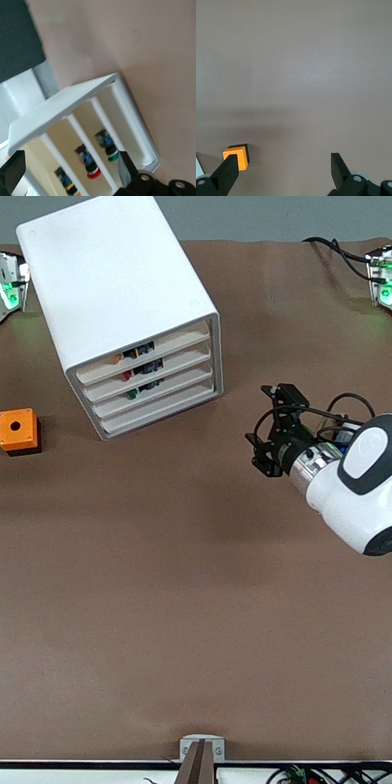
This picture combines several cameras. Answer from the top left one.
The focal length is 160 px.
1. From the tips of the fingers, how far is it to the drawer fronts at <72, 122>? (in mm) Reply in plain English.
The Euclidean distance from the gripper fingertips to the drawer fronts at <72, 122> is 169 millimeters.
